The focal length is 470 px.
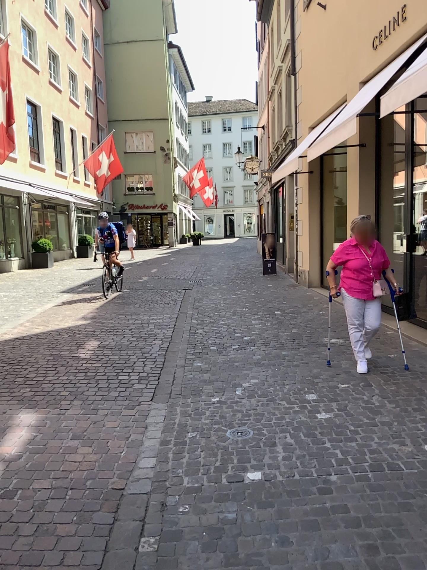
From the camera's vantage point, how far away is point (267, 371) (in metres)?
4.75

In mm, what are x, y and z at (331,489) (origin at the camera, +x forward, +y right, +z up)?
(2660, 656, -1157)

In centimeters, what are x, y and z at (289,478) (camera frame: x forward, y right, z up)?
(280, 44, -115)

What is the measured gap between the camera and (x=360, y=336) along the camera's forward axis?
4656mm

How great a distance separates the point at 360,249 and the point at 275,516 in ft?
9.36

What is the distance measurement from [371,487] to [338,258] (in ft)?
8.05

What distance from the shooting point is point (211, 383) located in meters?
4.52

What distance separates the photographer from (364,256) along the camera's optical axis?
15.1 ft

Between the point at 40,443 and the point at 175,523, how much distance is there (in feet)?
4.40

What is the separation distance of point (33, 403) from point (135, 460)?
4.51 feet

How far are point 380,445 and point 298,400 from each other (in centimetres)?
94

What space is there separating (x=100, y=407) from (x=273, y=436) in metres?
1.50

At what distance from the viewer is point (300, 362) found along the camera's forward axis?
16.3 feet

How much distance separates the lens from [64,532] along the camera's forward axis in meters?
2.38

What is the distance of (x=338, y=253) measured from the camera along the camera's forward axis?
15.3 ft

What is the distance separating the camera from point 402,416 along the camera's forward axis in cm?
353

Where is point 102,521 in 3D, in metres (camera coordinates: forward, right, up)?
(2.47, -0.59, -1.24)

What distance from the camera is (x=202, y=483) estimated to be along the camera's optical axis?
2807mm
